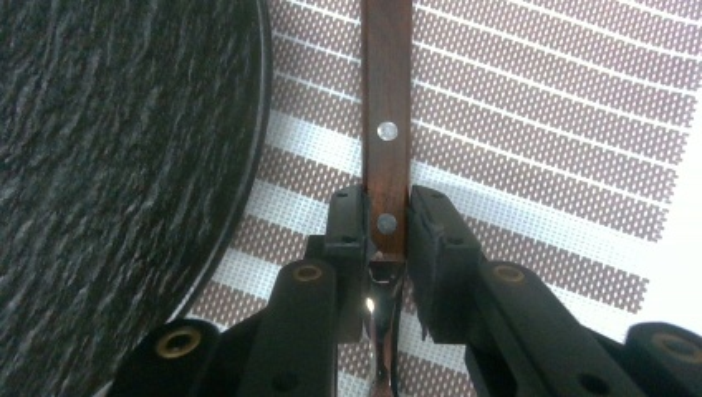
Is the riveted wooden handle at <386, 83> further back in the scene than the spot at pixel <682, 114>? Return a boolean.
false
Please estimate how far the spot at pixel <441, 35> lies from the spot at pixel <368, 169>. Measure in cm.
6.1
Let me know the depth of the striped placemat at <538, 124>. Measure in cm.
11.5
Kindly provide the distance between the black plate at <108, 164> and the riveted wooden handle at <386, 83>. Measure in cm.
8.1
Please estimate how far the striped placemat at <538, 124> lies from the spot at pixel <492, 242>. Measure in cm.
4.1
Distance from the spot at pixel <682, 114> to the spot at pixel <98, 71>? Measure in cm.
18.1
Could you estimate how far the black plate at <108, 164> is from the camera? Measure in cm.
10.2
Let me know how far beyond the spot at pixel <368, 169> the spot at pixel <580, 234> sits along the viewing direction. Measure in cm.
2.2
